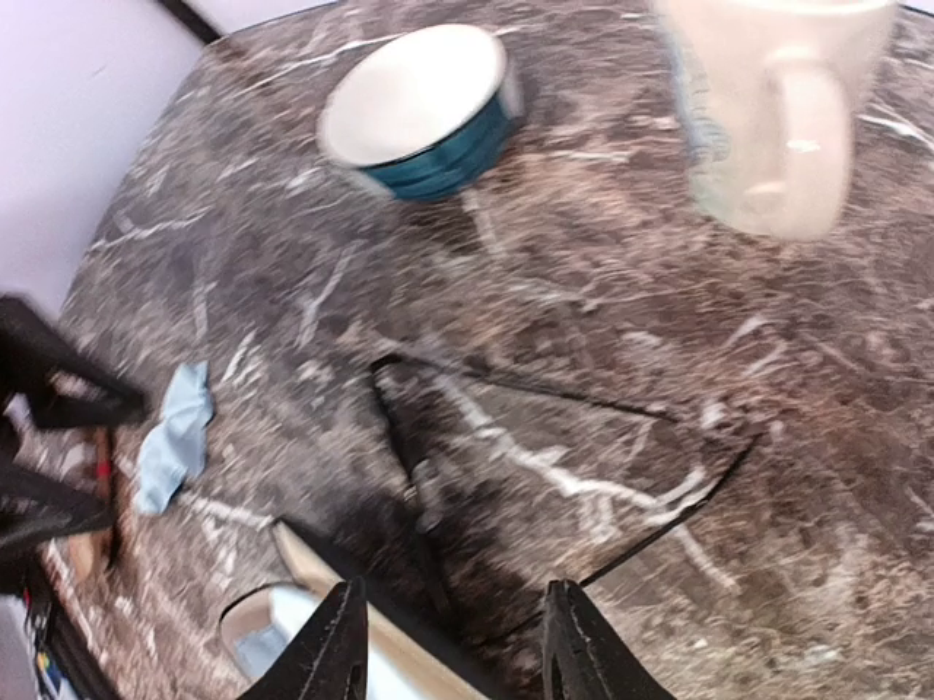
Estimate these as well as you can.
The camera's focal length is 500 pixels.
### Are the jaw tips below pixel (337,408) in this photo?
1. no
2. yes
2. yes

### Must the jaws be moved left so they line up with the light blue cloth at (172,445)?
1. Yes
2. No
1. Yes

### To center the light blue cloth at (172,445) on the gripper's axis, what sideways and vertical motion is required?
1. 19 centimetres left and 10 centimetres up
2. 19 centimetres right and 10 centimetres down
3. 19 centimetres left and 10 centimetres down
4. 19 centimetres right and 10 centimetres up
3. 19 centimetres left and 10 centimetres down

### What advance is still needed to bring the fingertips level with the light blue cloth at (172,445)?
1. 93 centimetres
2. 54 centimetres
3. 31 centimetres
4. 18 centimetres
4. 18 centimetres

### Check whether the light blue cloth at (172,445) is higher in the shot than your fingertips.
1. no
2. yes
2. yes

